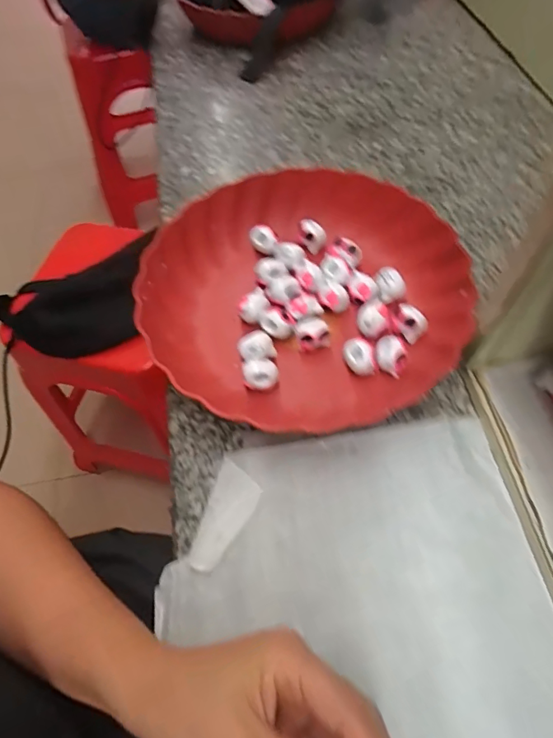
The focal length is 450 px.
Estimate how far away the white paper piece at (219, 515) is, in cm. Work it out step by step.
Edges: (241, 468), (199, 572)
True span ≈ 7.1 cm
Span in pixels = √((241 − 199)² + (572 − 468)²) = 112 px
Distance from the camera = focal length × true span / span in pixels = 450 × 7.1 / 112 = 28.5 cm
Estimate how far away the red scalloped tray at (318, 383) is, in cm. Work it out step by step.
Edges: (134, 296), (477, 296)
True span ≈ 27.5 cm
Span in pixels = 477 − 134 = 343 px
Distance from the camera = focal length × true span / span in pixels = 450 × 27.5 / 343 = 36.1 cm
